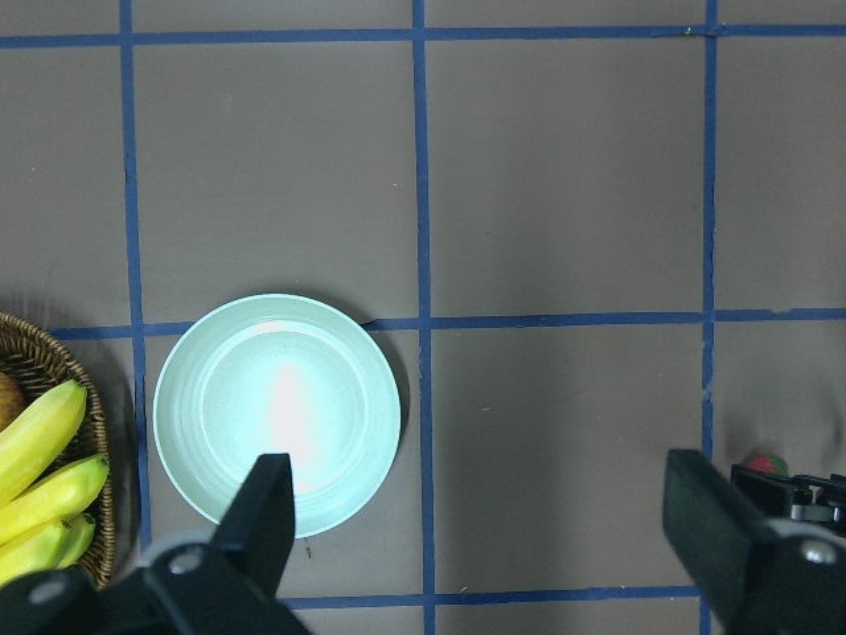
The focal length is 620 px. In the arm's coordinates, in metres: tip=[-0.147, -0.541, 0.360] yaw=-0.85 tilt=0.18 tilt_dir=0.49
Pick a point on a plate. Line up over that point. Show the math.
Plate: pixel (274, 373)
Where the gripper would land: (440, 350)
Gap right in the image ≈ -0.138 m
Gap up in the image ≈ -0.017 m
Image right, in the arm's axes = (cos(yaw), sin(yaw)) = (cos(-0.85), sin(-0.85)) = (0.660, -0.751)
Image up, in the arm's axes = (-sin(yaw), cos(yaw)) = (0.751, 0.660)
Move = gap right × image right + gap up × image up = -0.138 × (0.660, -0.751) + (-0.017) × (0.751, 0.660) = (-0.104, 0.092) m
Target = tip + move = (-0.147, -0.541) + (-0.104, 0.092) = (-0.251, -0.449) m
Length of the move = √((-0.104)² + 0.092²) = 0.139 m
Lined up before moving (within 0.02 m)? 0.139 ≥ 0.02, so no
